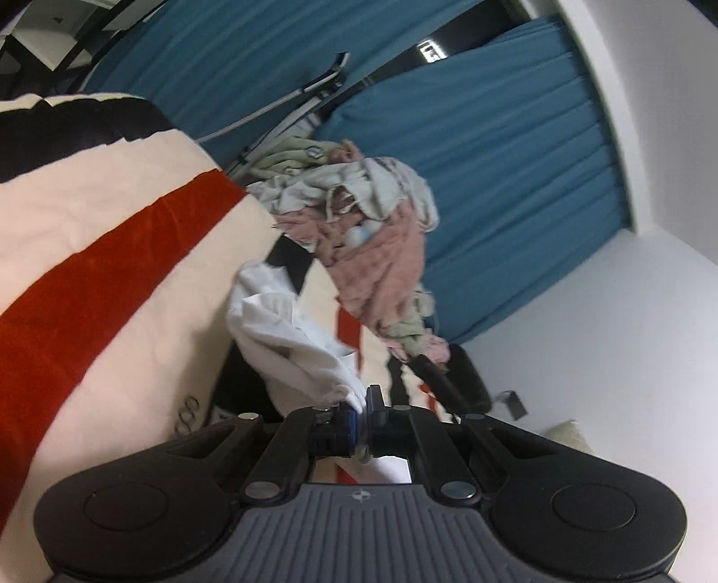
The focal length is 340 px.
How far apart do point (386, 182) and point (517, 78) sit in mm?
1156

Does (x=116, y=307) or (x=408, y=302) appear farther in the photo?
(x=408, y=302)

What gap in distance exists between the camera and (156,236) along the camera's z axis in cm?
33.2

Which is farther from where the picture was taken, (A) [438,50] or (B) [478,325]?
(B) [478,325]

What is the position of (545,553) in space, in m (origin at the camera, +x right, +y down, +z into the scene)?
(0.032, 0.042, 0.040)

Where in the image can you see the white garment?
(287, 341)

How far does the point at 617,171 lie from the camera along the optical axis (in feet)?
5.59

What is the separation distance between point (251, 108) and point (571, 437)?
2399 mm

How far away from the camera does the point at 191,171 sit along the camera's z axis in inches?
18.21

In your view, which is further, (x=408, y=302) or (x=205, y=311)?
(x=408, y=302)

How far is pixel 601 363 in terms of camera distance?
156.2 centimetres

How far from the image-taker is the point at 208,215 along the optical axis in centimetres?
45.9

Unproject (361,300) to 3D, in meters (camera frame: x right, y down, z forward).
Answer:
(-0.009, -0.042, 1.323)

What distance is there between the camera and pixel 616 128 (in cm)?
145.9

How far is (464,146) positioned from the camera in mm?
1649

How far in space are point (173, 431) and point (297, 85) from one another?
1.73 m

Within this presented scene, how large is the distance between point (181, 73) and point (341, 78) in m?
0.86

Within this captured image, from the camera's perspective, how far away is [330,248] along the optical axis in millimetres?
1309

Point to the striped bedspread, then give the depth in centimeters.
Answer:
(90,251), 23.1 centimeters
